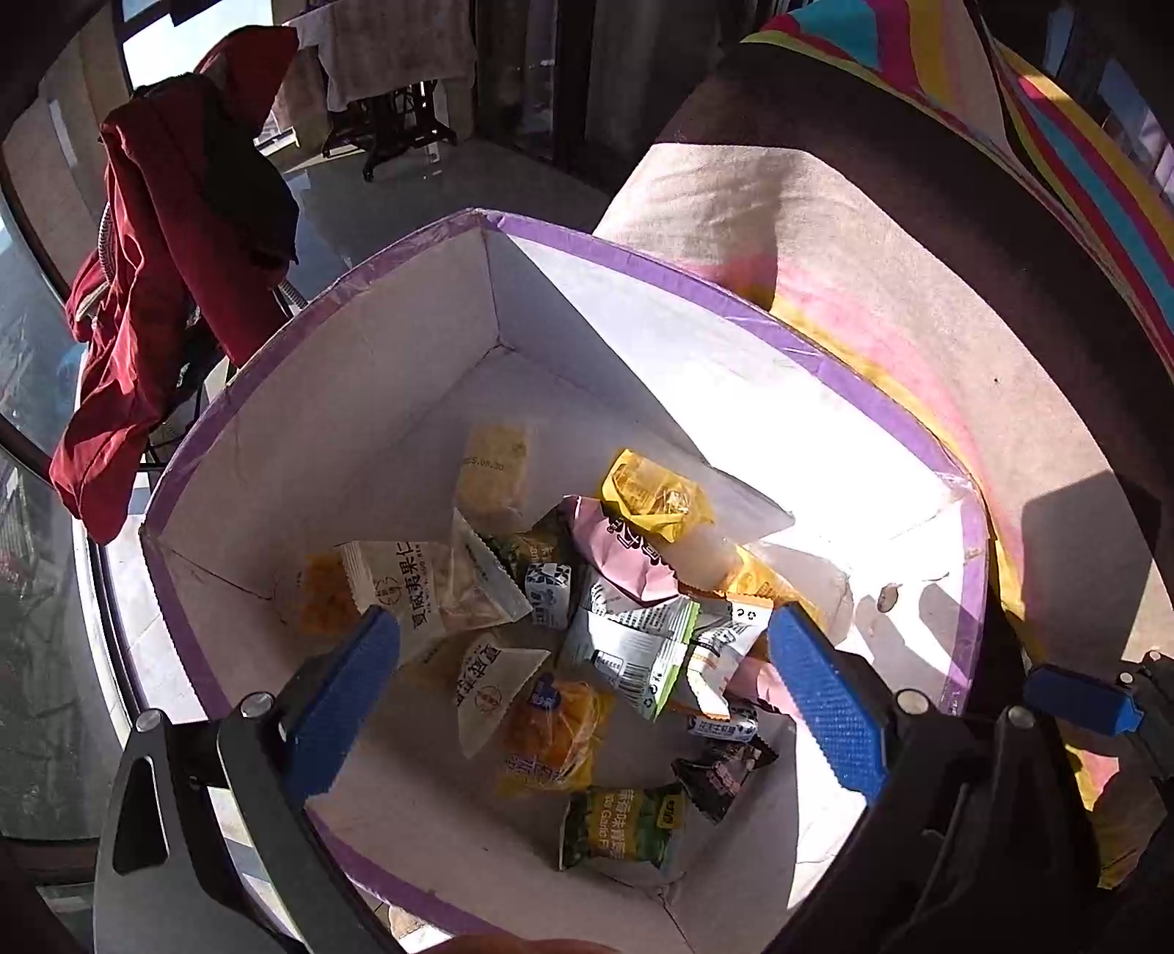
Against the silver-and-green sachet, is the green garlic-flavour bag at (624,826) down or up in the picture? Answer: Down.
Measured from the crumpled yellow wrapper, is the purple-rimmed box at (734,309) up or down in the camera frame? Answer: Up.
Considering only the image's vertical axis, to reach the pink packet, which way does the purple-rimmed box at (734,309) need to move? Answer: Down.
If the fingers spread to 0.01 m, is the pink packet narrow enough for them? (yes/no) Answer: No.
